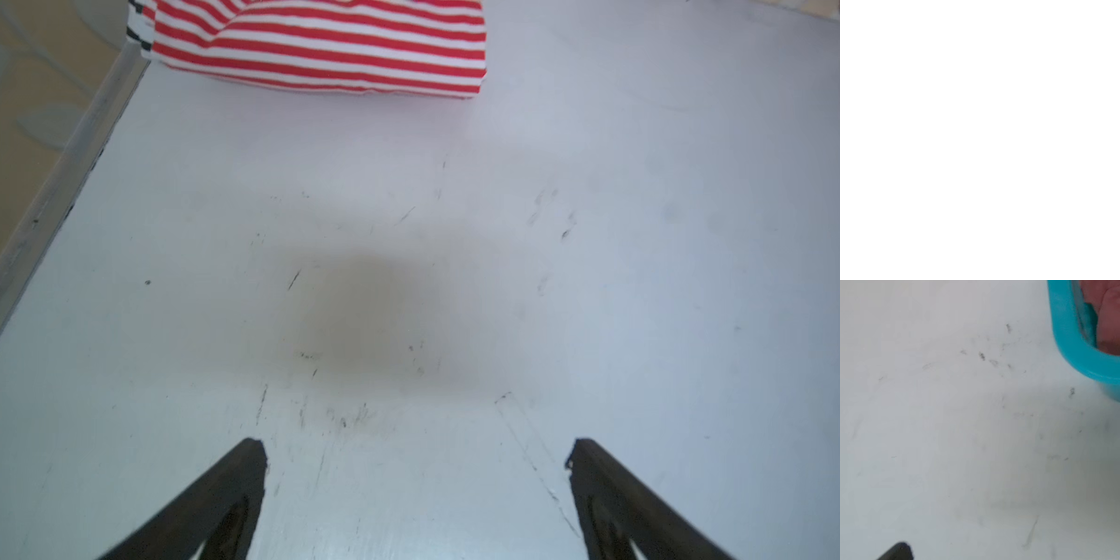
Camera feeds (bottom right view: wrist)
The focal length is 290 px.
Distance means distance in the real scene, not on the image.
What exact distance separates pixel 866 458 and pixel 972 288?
0.18 m

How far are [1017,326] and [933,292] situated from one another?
10.7cm

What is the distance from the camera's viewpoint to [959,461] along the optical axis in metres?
0.24

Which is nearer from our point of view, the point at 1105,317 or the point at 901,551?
the point at 901,551

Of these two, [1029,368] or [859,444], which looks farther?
[859,444]

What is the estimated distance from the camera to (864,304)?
0.34 m

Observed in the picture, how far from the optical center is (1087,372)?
0.12 meters

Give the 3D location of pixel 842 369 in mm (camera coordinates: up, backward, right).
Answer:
(47, -315, -125)

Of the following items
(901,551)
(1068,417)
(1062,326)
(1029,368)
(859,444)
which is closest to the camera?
(901,551)

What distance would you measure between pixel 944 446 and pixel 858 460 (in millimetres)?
72

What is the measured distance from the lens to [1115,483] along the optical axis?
194 mm

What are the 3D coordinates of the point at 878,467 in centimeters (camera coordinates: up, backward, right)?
(-3.5, -26.2, -7.6)

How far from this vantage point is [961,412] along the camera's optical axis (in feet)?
0.84

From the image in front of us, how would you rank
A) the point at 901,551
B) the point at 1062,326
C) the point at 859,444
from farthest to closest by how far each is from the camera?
1. the point at 859,444
2. the point at 1062,326
3. the point at 901,551

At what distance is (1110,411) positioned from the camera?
0.21m

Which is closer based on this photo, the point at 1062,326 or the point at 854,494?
the point at 1062,326

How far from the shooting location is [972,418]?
0.823 feet

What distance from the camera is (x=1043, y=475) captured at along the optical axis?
21.4cm

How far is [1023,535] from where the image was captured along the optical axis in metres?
0.20

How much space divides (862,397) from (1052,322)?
0.693 ft

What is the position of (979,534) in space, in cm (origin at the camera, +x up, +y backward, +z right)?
(-7.5, -21.5, 0.3)

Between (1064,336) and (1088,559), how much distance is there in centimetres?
13.9

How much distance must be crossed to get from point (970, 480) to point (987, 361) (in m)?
0.10
